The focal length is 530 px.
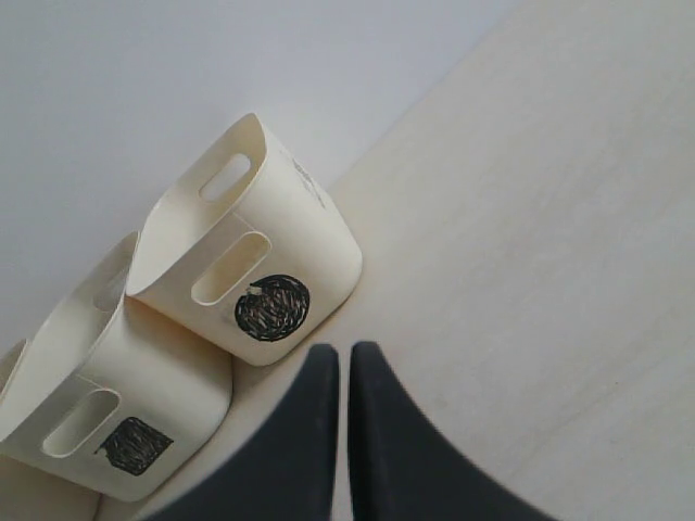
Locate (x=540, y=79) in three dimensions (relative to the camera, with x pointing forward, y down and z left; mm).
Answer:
(514, -150, -186)

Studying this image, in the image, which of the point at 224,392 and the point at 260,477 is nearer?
the point at 260,477

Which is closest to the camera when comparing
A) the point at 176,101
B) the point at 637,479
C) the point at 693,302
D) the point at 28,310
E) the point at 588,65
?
the point at 637,479

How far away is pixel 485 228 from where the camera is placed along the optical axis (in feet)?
1.401

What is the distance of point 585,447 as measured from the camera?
26.6 cm

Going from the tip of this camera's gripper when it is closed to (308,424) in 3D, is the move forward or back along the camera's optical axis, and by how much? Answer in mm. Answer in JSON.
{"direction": "back", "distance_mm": 38}

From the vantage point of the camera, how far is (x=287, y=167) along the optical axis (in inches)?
18.77

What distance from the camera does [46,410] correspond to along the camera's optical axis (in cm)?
43.5

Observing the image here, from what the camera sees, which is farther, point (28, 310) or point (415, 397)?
point (28, 310)

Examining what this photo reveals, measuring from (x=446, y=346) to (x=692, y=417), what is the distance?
0.515 ft

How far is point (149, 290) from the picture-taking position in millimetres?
437

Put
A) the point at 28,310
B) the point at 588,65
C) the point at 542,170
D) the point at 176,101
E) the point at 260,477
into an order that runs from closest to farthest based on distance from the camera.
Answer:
the point at 260,477 < the point at 542,170 < the point at 588,65 < the point at 176,101 < the point at 28,310

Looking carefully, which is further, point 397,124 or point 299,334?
point 397,124

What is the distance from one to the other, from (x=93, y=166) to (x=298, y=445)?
617 mm

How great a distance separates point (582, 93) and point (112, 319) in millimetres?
437

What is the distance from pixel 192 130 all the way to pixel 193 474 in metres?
0.367

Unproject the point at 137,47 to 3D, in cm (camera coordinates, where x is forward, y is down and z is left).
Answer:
(57.4, -20.2, 22.1)

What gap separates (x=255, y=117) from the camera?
1.854 ft

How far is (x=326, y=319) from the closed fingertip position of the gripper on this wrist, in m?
0.384

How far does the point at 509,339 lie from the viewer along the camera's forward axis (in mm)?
340

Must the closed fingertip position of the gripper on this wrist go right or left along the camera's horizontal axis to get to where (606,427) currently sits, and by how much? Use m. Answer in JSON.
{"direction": "right", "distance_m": 0.129}

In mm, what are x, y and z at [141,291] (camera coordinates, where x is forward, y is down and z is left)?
(437, 44, 165)

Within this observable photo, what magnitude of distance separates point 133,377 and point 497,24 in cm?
56.3

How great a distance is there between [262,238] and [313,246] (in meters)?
0.047

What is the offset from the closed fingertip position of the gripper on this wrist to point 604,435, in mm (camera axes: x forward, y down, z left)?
(143, 65, -127)

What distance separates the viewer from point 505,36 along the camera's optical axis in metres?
0.629

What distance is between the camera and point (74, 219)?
0.635 metres
